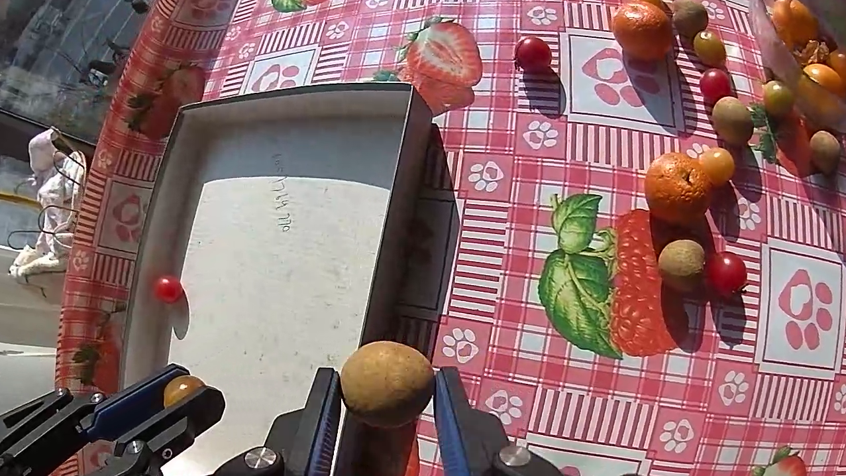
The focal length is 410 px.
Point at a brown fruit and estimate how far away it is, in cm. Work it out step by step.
Position in the image: (387, 384)
Edge pixels: (384, 427), (388, 341)
Span in the image = √((388 − 384)² + (427 − 341)²) = 86 px
Actual span ≈ 2.6 cm
Distance = focal length × actual span / span in the image = 410 × 2.6 / 86 = 12.4 cm
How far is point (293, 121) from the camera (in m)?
0.269
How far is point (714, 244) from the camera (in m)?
0.163
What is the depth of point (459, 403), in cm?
10.2
